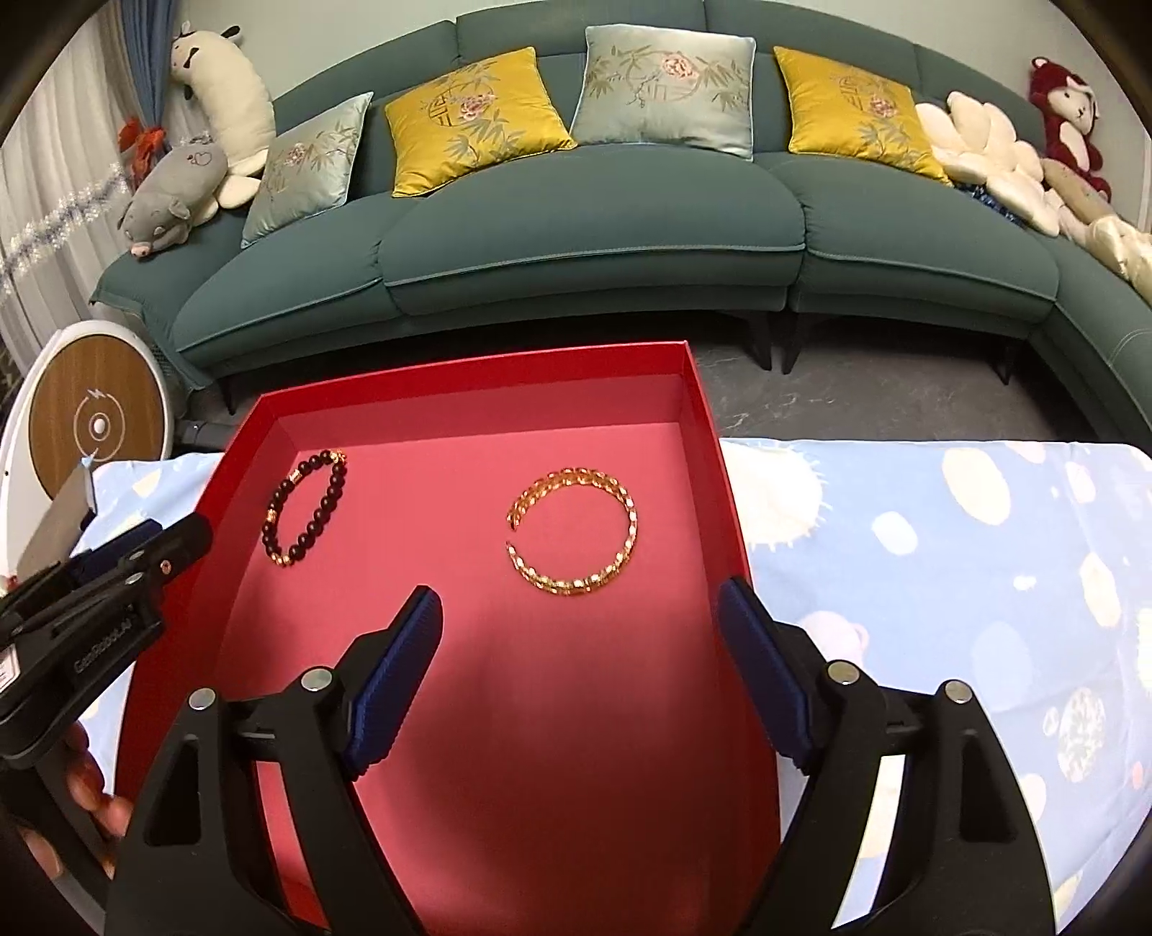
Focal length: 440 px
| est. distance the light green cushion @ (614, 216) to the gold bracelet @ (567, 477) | 52.9 centimeters |
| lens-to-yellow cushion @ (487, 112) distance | 74.0 centimeters |
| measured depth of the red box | 12.4 centimeters |
